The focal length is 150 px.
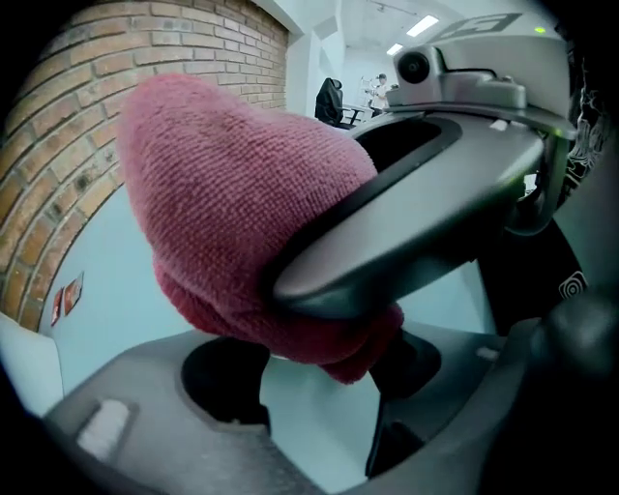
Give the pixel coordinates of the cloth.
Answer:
(233, 212)

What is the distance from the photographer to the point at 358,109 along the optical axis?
146.8 cm

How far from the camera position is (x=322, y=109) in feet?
5.302
